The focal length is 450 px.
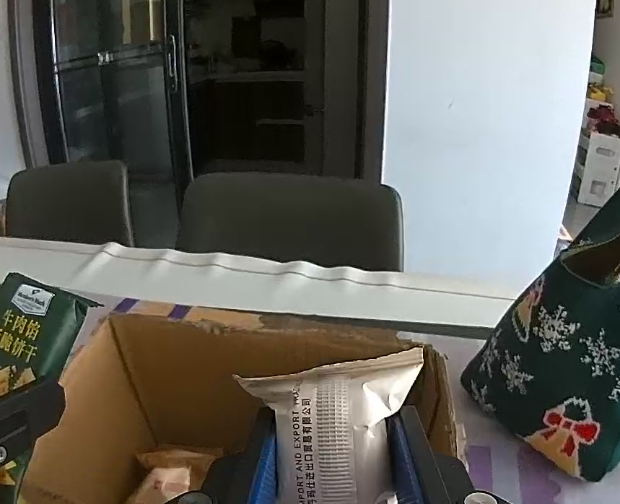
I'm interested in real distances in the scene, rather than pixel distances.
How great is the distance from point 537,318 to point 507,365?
57mm

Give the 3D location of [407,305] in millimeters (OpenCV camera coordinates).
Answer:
(127, 69, 569)

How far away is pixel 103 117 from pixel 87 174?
972 millimetres

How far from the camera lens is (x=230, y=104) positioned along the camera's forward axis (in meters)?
3.325

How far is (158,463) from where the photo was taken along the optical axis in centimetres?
30.2

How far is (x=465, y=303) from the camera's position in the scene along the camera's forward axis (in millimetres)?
571

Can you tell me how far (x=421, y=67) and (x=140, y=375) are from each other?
114.7 centimetres

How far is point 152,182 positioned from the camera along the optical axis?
1.734 m

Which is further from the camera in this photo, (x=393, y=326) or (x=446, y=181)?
(x=446, y=181)

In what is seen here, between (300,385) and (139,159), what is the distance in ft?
5.864

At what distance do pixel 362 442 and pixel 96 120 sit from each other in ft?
6.288

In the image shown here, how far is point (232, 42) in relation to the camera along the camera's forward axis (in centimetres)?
339.3

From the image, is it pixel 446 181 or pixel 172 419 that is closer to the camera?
pixel 172 419

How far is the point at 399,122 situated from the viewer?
1.261 metres

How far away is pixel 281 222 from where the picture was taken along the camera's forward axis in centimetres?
69.8

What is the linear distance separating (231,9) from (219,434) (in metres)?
3.671

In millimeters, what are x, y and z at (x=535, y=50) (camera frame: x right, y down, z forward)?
(623, -591, 1059)

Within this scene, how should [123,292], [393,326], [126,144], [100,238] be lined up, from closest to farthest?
1. [393,326]
2. [123,292]
3. [100,238]
4. [126,144]

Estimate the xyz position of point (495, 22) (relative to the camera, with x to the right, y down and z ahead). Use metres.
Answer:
(0.503, -0.661, 1.055)

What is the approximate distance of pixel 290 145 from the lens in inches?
131.66

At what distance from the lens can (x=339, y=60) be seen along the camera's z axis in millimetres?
1406

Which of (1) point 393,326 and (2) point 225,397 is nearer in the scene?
(2) point 225,397

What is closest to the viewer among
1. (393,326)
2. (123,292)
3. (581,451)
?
(581,451)
